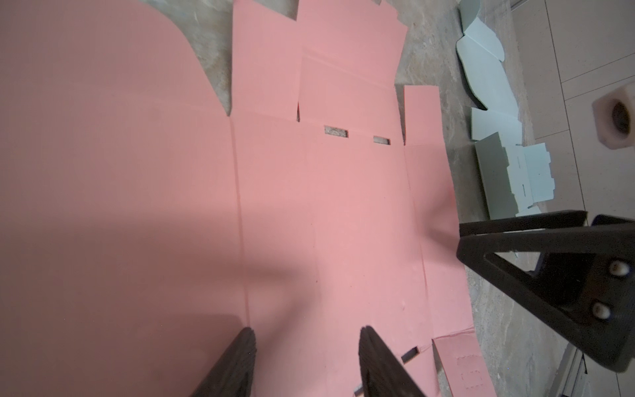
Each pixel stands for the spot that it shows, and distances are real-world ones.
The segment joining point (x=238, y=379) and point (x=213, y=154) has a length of 82 mm.
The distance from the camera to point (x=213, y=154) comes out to 100 mm.
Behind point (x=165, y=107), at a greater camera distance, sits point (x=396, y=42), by 92 mm.
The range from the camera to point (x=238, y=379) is 73 mm.
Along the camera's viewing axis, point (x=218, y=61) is 107 mm out.
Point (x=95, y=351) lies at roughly 73 mm from the camera.
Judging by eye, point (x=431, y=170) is 193 mm from the camera.
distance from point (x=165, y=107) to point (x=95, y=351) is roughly 86 mm
